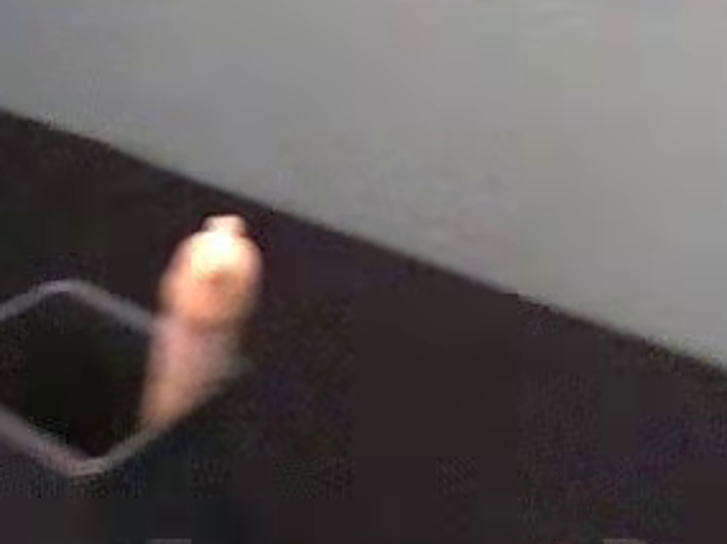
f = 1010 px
Quick one: depth of the spot at pixel <723, 333>?
roughly 47.1 cm
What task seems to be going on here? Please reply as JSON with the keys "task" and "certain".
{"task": "unclear; possibly handling or placing a pale, rounded object at a square opening with a light rim", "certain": false}
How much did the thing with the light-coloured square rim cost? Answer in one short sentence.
I can't tell its price from a photo.
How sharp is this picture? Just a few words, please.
Blurry and low resolution.
